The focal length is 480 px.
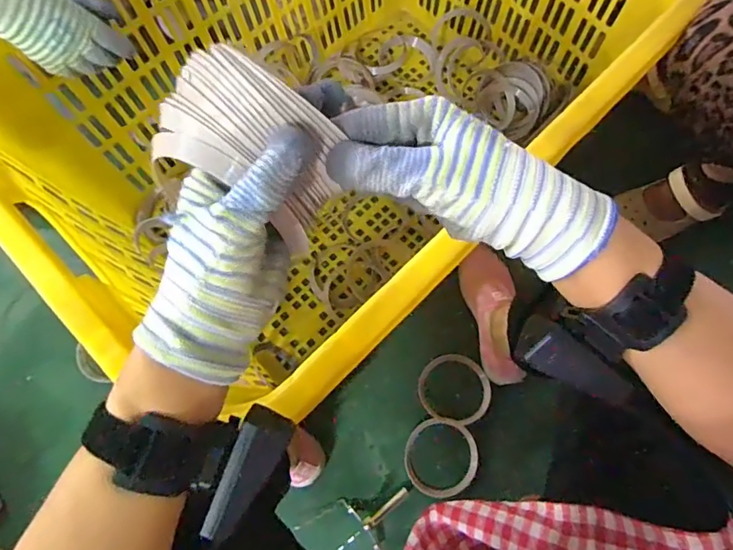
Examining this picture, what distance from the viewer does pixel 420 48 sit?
0.996 m

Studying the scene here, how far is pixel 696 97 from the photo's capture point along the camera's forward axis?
1.658ft

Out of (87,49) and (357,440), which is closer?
(87,49)

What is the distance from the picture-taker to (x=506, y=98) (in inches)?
36.12

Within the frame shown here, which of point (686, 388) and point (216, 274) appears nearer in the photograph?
point (216, 274)

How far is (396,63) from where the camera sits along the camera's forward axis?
0.990 metres

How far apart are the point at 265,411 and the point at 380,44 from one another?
90.5cm

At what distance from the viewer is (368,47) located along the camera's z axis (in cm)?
100.3

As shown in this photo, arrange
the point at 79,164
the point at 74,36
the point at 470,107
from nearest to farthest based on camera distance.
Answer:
the point at 74,36 → the point at 79,164 → the point at 470,107

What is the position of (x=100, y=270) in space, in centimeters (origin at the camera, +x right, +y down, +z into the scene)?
(-26.8, -0.5, 50.6)

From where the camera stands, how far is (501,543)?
381 millimetres

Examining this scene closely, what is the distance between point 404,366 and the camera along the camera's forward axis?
2.617 feet

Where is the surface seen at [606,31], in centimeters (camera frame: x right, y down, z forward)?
(38.3, -38.7, 74.4)

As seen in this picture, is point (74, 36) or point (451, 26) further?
point (451, 26)

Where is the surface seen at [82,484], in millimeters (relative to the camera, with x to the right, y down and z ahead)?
(-136, 101, 240)

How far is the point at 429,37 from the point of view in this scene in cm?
102.7

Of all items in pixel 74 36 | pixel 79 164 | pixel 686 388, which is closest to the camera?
pixel 686 388

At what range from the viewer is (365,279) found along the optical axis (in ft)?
2.746

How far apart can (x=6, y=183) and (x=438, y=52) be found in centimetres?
80.1

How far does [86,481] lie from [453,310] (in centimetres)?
63.5

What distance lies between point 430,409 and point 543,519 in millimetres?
377

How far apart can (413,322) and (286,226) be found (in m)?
0.554

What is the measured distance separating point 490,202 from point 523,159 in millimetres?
29
